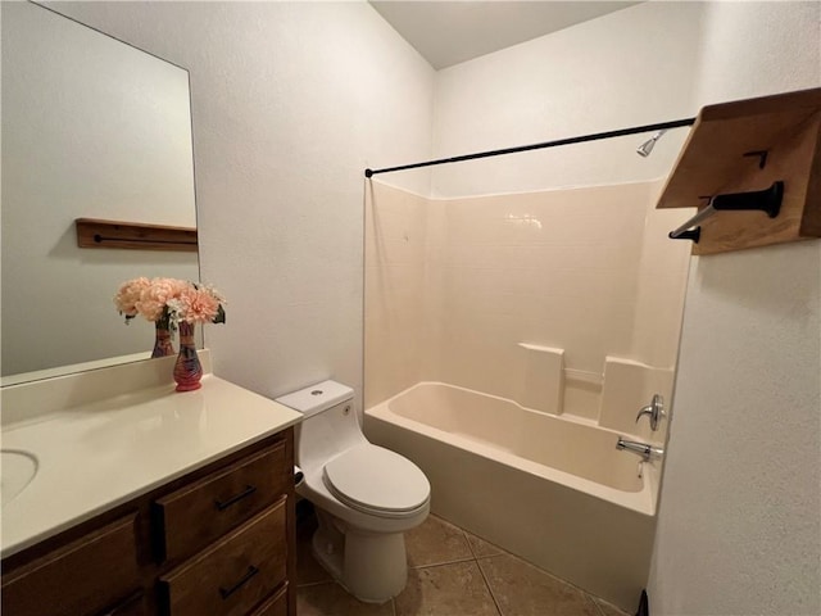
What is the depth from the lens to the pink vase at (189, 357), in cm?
104.7
